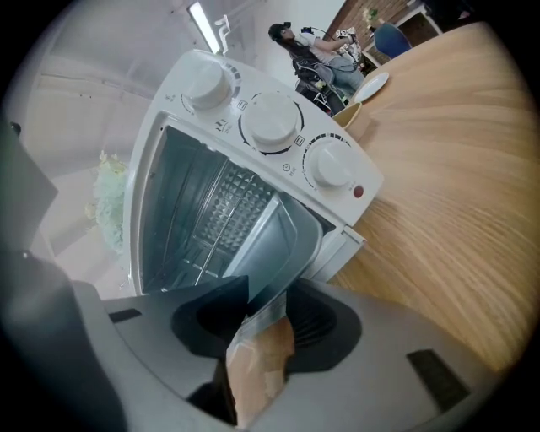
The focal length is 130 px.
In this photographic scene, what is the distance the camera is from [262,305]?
84 millimetres

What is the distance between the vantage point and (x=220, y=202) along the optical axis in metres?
0.363

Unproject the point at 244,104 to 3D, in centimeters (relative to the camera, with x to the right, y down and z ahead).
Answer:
(-1.9, -8.8, 8.2)

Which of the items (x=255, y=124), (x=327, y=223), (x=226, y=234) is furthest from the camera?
(x=226, y=234)

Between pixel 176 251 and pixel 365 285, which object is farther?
pixel 176 251

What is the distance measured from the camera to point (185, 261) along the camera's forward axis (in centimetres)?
31.3

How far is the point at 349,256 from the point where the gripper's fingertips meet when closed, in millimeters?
87

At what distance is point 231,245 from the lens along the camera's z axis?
0.417 metres

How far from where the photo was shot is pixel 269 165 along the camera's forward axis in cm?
10.2

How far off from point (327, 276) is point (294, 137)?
0.136 m

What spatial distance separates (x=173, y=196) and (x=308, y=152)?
0.189 m

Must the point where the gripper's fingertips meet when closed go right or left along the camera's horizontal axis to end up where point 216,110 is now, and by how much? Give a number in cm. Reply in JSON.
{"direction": "left", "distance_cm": 3.5}

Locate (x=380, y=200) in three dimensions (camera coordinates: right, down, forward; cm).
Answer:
(14.2, -1.7, 13.1)

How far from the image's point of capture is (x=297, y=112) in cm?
8.3

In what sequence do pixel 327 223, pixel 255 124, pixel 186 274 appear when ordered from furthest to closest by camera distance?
pixel 186 274, pixel 327 223, pixel 255 124

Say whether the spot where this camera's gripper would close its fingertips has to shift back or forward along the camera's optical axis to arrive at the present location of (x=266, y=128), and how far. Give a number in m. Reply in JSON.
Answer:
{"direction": "back", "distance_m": 0.025}

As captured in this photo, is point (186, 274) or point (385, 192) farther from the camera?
point (186, 274)

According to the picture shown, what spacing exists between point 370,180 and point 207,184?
34.7 cm

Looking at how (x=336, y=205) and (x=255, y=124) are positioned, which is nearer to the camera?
(x=255, y=124)

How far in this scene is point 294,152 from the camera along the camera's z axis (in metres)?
0.099

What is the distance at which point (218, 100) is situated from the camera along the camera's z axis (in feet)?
0.251

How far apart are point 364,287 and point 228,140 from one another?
0.613 feet

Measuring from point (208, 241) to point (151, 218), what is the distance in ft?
0.949

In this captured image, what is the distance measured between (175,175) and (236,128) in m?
0.113

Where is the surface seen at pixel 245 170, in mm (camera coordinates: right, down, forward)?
(-64, -119, 337)

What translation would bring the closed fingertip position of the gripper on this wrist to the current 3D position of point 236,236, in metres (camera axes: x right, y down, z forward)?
(-0.097, 0.022, 0.299)

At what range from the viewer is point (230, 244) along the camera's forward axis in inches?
16.34
